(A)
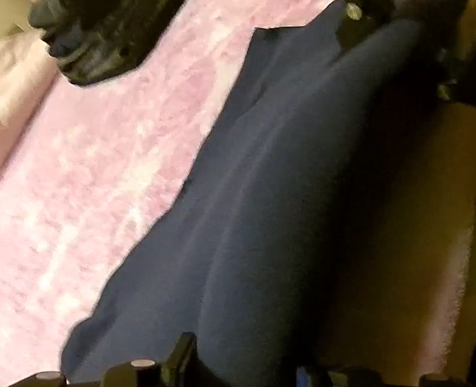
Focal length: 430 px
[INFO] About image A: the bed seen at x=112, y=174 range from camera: 468 mm.
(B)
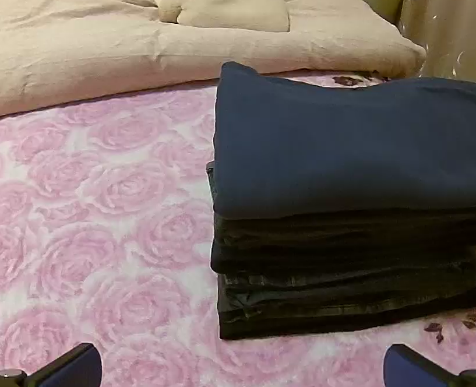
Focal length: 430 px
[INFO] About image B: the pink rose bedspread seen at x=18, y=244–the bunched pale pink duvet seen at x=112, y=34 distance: 484 mm.
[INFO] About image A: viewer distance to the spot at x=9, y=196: 762 mm.
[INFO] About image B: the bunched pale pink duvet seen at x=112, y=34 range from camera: 838 mm.
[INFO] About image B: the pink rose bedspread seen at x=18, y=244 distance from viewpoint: 577 mm.
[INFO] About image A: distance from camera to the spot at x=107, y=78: 682 mm.
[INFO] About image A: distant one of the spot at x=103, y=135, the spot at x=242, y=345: The spot at x=103, y=135.
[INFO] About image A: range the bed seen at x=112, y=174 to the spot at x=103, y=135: 110 mm.
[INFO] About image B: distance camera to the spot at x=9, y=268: 546 mm.
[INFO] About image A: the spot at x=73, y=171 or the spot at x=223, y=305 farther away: The spot at x=73, y=171.
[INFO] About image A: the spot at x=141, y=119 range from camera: 495 mm.
